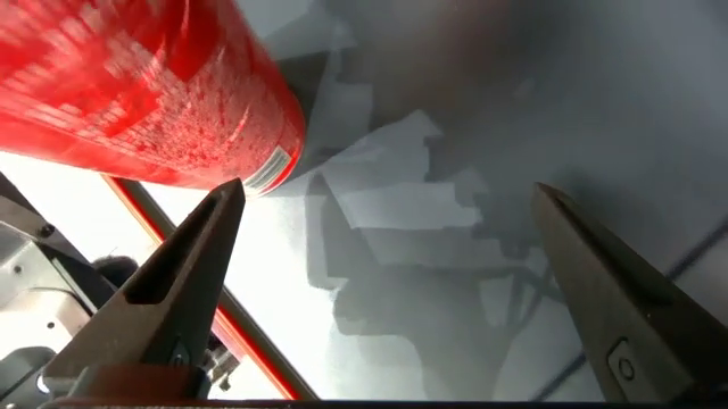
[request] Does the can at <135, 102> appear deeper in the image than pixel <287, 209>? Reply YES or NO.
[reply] NO.
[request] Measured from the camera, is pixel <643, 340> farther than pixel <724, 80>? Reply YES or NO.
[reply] NO.
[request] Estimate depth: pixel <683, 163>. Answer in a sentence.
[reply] It's roughly 192 mm from the lens.
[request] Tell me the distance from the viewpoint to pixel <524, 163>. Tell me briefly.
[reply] Maybe 195 mm.
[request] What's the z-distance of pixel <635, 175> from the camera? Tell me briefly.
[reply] Somewhere near 192 mm.
